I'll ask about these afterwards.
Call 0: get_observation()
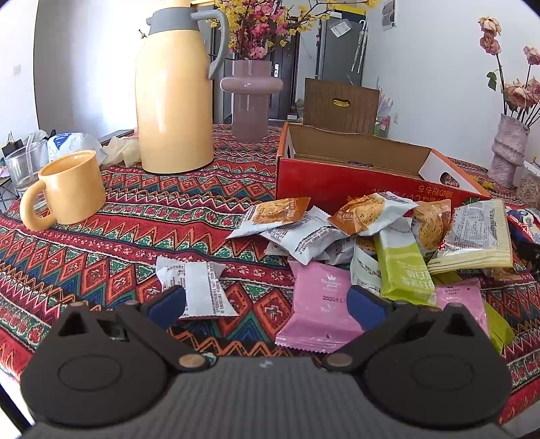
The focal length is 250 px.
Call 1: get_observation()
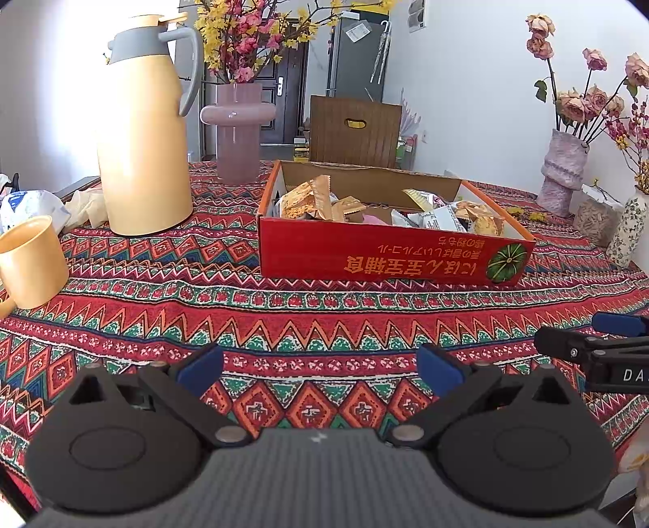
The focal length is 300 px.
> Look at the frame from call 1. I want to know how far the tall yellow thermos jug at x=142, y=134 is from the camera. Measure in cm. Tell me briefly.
Somewhere near 30.2 centimeters.
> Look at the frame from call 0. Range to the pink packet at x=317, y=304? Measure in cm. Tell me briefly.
The camera is 17.2 centimeters from the pink packet at x=317, y=304.
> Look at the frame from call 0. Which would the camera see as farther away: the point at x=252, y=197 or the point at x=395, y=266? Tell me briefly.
The point at x=252, y=197.
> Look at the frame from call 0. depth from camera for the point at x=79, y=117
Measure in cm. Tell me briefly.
It's 248.6 centimeters away.
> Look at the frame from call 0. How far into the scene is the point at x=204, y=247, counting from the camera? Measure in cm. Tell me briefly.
Maybe 24.6 centimeters.
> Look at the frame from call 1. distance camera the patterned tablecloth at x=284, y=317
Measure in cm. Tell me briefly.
The patterned tablecloth at x=284, y=317 sits about 26.5 centimeters away.
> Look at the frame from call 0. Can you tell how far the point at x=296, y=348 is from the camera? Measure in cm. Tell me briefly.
Estimated at 15.4 centimeters.
